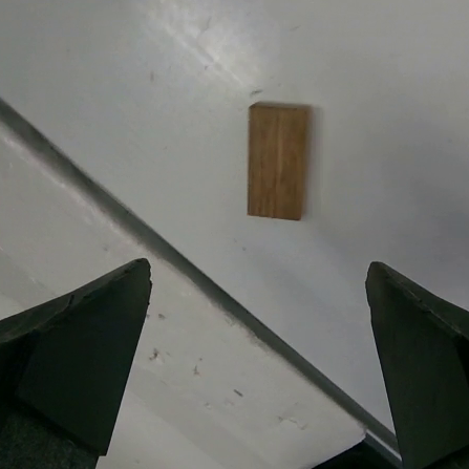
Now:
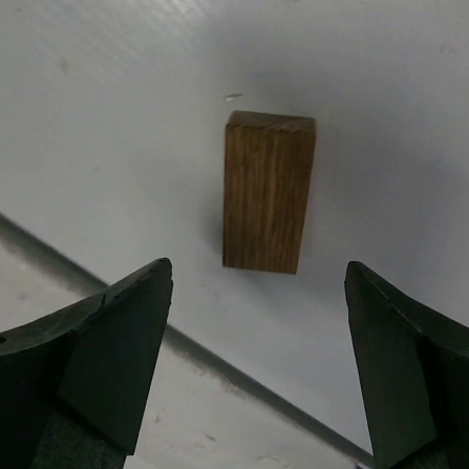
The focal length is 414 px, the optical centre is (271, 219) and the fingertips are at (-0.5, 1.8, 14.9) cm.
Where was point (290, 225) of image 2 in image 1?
[293, 178]
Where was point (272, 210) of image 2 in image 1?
[281, 167]
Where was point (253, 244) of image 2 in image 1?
[268, 195]
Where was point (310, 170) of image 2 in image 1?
[306, 136]
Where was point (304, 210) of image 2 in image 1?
[304, 166]
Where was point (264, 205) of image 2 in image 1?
[275, 163]
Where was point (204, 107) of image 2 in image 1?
[237, 101]
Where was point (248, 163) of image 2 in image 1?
[263, 132]
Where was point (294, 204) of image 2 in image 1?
[296, 161]
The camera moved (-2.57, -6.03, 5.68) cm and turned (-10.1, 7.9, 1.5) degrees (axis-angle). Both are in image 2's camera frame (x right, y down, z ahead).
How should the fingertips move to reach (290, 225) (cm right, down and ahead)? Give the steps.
In image 1: (293, 178)
Lens distortion: small
Without the rotation = (293, 178) rotated by (10.1, -7.9, -1.5) degrees = (233, 102)
Parallax in y = 102 - 225 = -123 px
Pixels from centre = 102 - 219 = -117 px
Depth = (focal length * move down - pixels from centre * move ahead) / parallax = (414 * (-6.03) - (-117) * 5.68) / (-123) = (-2496.42 - (-664.56)) / (-123) = -1831.86 / (-123) = 14.9 cm
Right of the camera = (x - centre x) * depth / focal length = (290 - 271) * 14.9 / 414 = 0.7 cm
Down from the camera = (y - centre y) * depth / focal length = (225 - 219) * 14.9 / 414 = 0.2 cm
From the fingertips = (right, down, depth) - fingertips = (0.7, 0.2, 14.9) - (-0.5, 1.8, 14.9) = (1.2, -1.6, 0.0) cm
Between the fingers? maybe
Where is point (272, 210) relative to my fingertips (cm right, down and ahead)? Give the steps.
In image 1: (281, 167)
Lens distortion: small
Without the rotation = (281, 167) rotated by (10.1, -7.9, -1.5) degrees = (220, 90)
Parallax in y = 90 - 210 = -120 px
Pixels from centre = 90 - 219 = -129 px
Depth = (focal length * move down - pixels from centre * move ahead) / parallax = (414 * (-6.03) - (-129) * 5.68) / (-120) = (-2496.42 - (-732.72)) / (-120) = -1763.7 / (-120) = 14.7 cm
Right of the camera = (x - centre x) * depth / focal length = (272 - 271) * 14.7 / 414 = 0.0 cm
Down from the camera = (y - centre y) * depth / focal length = (210 - 219) * 14.7 / 414 = -0.3 cm
From the fingertips = (right, down, depth) - fingertips = (0.0, -0.3, 14.7) - (-0.5, 1.8, 14.9) = (0.5, -2.1, -0.2) cm
Between the fingers? no
